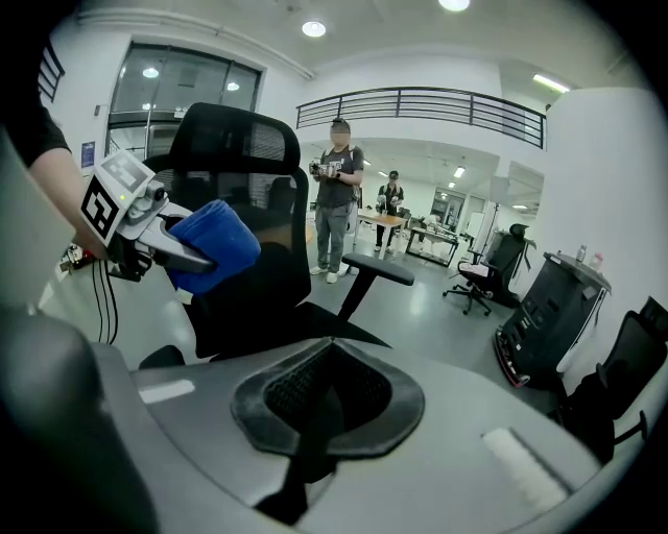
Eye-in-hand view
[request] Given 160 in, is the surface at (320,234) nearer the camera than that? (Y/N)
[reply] Y
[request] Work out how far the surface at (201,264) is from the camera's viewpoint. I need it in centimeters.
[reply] 16.5
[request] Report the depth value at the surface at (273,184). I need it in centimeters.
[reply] 45.3
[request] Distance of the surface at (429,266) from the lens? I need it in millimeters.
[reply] 2765
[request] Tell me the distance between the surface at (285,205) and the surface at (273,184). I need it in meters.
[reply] 0.080
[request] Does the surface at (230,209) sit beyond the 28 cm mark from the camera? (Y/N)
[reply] N
